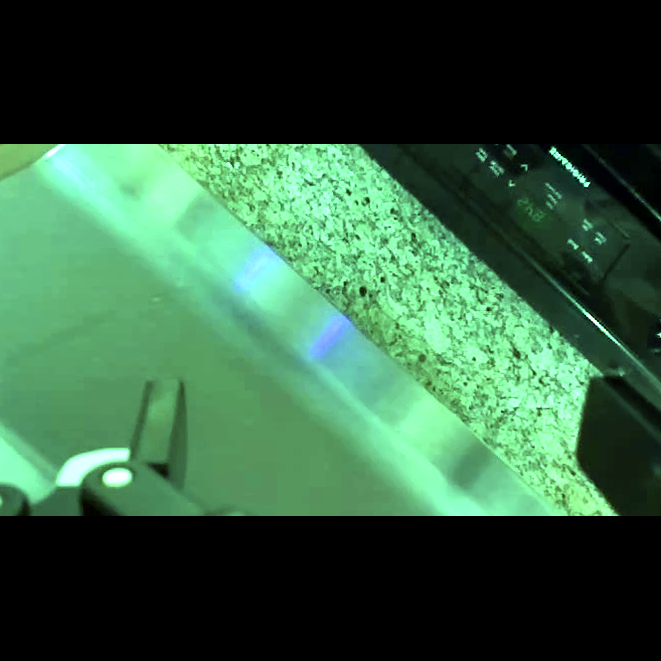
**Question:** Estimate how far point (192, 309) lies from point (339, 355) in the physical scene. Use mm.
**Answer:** 59 mm

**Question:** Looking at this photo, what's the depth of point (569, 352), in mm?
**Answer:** 991 mm

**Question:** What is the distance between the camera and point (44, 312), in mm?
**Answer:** 294 mm

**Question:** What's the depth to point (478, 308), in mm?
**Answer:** 945 mm

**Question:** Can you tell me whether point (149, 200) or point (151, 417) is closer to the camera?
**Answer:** point (151, 417)

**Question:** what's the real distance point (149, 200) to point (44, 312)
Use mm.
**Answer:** 67 mm

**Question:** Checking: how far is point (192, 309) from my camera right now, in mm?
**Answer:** 271 mm

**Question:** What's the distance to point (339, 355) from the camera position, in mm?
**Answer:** 284 mm

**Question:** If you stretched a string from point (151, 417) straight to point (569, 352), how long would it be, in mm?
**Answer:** 921 mm

